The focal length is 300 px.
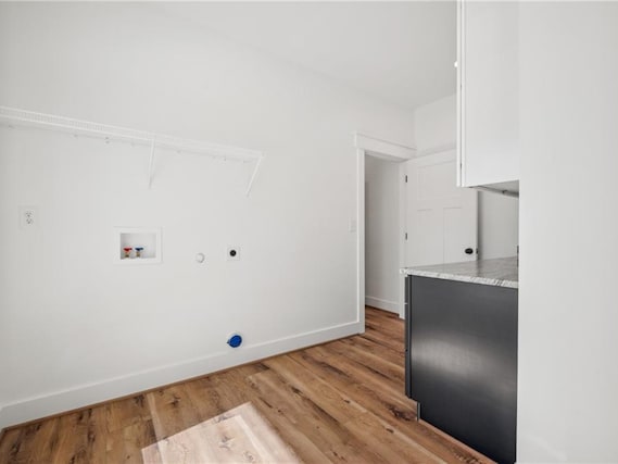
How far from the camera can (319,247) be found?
2795 mm

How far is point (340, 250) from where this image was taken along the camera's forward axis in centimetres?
295

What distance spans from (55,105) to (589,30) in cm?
239

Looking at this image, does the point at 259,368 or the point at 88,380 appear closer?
the point at 88,380

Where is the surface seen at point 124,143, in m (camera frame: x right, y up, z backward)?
(-1.17, 0.56, -1.83)

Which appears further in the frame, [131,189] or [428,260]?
[428,260]

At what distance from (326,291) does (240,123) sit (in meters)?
1.68

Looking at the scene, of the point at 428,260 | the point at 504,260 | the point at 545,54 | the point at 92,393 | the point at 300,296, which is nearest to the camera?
the point at 545,54

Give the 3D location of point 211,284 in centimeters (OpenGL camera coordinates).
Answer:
(-73, -39, -217)

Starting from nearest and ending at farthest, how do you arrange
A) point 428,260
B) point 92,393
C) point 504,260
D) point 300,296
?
point 92,393 < point 504,260 < point 300,296 < point 428,260

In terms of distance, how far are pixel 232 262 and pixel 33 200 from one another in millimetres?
1236

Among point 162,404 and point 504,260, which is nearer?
point 162,404

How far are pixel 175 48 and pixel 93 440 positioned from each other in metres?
2.41

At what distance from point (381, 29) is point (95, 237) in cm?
244

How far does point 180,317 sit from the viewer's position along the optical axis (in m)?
2.04

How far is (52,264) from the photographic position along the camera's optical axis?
1613 millimetres

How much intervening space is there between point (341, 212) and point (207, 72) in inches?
65.3

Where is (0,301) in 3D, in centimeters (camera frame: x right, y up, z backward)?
(-161, -36, -148)

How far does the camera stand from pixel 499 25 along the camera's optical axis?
53.9 inches

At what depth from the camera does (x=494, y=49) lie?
1.39m

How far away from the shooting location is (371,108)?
320 centimetres

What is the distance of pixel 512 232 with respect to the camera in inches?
119

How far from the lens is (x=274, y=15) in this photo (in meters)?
2.07
